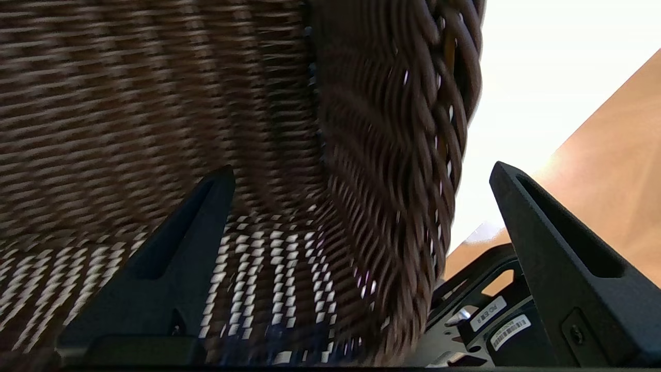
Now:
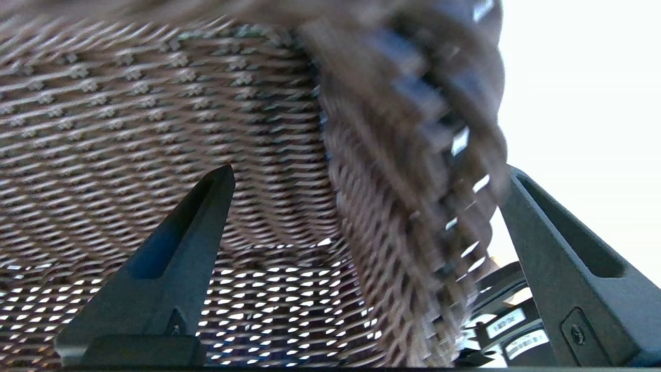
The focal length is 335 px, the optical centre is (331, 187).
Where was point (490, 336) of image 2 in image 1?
[474, 329]
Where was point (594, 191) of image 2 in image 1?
[558, 177]
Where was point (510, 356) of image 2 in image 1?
[495, 347]
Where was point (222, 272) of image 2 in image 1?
hidden
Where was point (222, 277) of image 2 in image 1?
hidden
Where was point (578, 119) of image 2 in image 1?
[537, 100]
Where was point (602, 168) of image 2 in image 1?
[563, 152]
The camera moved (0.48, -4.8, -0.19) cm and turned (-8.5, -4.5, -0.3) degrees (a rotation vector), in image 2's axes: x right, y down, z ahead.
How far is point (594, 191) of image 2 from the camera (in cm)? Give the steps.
Same point in image 1: (558, 177)
Lens distortion: small
With the camera's turn undone = (558, 177) rotated by (8.5, 4.5, 0.3) degrees = (603, 126)
Shift in y = 126 - 191 = -65 px
Pixels from centre = 126 - 187 = -61 px
Depth = (focal length * move down - pixels from centre * move ahead) / shift = (335 * (-4.8) - (-61) * (-0.19)) / (-65) = (-1608 - 11.59) / (-65) = -1619.59 / (-65) = 24.9 cm
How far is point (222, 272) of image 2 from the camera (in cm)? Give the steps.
Same point in image 1: hidden, so can't triangulate
Estimated depth ≈ 19.8 cm
